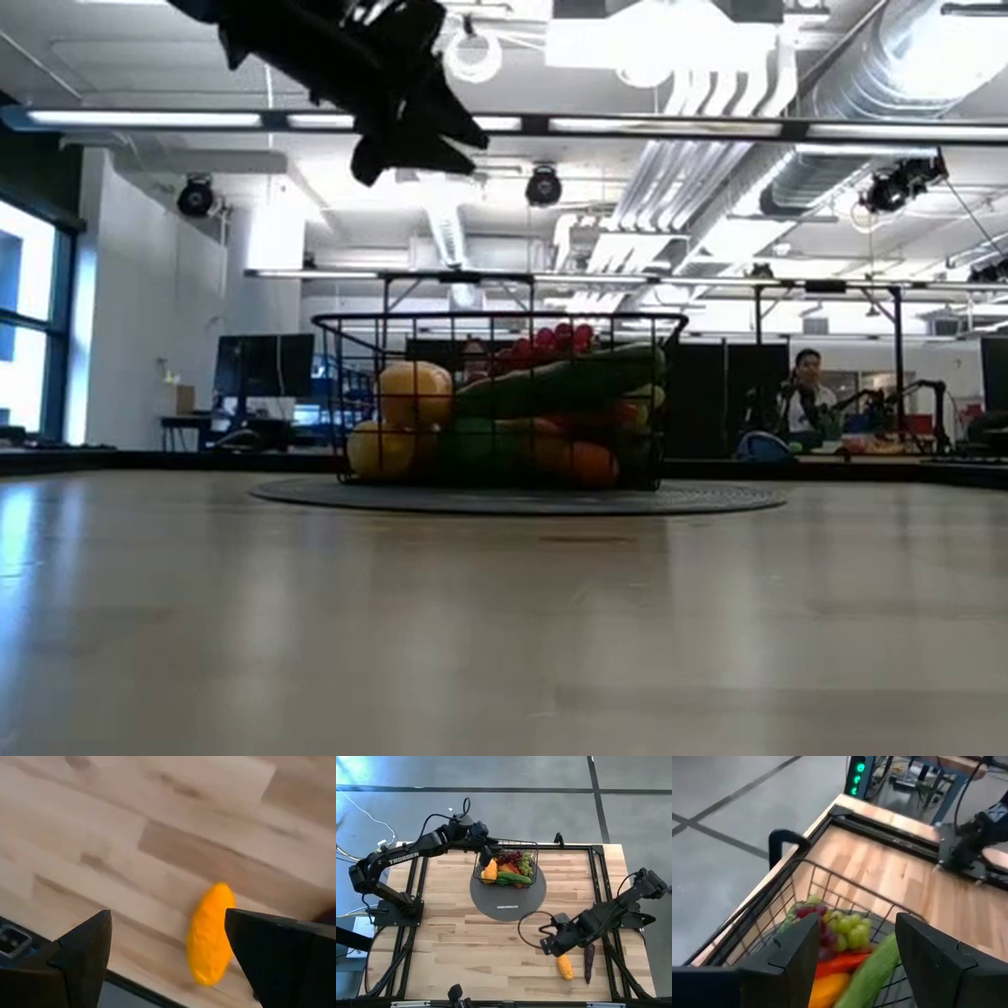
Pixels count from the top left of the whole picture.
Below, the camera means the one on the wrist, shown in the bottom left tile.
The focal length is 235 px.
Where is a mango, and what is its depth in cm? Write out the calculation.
Location: (209, 933)
Endpoints: (207, 986), (211, 885)
Apparent size = sqrt((211 - 207)**2 + (986 - 885)**2) = 101 px
Actual size ~ 10.7 cm
Depth = focal length * actual size / apparent size = 235 * 10.7 / 101 = 24.9 cm
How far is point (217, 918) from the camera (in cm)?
23.1
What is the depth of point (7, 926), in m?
0.35
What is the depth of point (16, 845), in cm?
31.3
